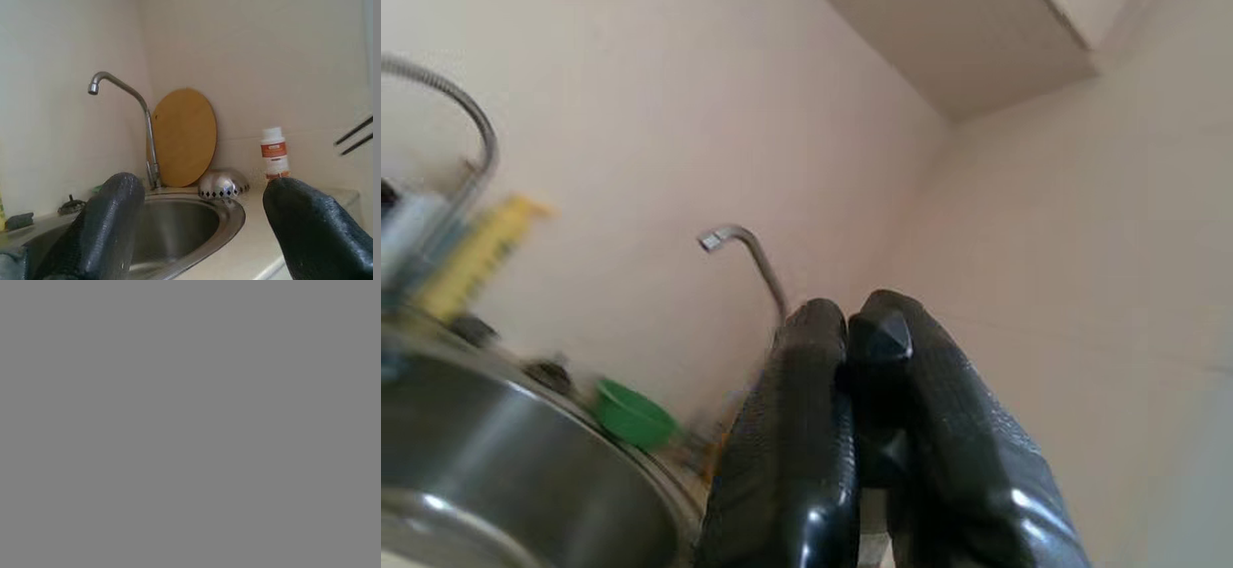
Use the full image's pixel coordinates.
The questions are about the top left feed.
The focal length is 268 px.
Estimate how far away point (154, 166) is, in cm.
81.9
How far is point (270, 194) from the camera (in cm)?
9.5
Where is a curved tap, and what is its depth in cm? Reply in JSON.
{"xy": [149, 127], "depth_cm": 80.9}
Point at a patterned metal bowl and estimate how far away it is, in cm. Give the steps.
Position in the image: (221, 185)
Opposite edges: (197, 185), (247, 182)
Size in the image = √((247 − 197)² + (185 − 182)²) = 50 px
Physical size ≈ 11.4 cm
Depth = focal length × physical size / size in the image = 268 × 11.4 / 50 = 61.1 cm
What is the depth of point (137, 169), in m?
0.884
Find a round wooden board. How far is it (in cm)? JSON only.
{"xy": [183, 137], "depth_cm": 80.0}
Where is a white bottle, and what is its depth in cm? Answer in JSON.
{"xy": [274, 152], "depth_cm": 52.9}
